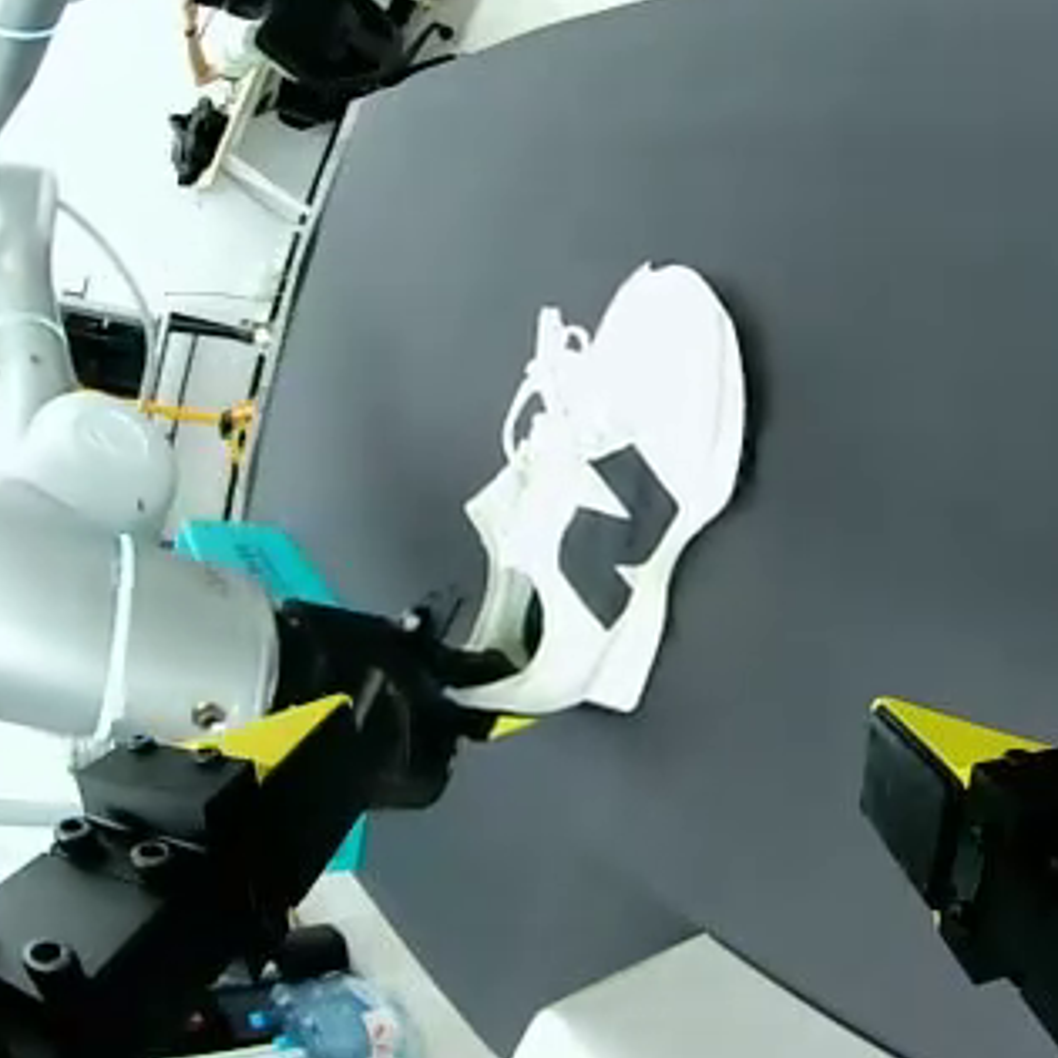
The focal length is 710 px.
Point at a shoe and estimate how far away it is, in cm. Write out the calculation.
Pixel: (626, 428)
Endpoints: (516, 714), (689, 269)
Span in pixels = √((689 − 516)² + (714 − 269)²) = 477 px
Actual span ≈ 30.8 cm
Distance from the camera = focal length × actual span ÷ span in pixels = 710 × 30.8 ÷ 477 = 45.8 cm
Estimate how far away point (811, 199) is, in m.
0.420
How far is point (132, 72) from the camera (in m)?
2.241
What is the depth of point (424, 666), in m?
0.360
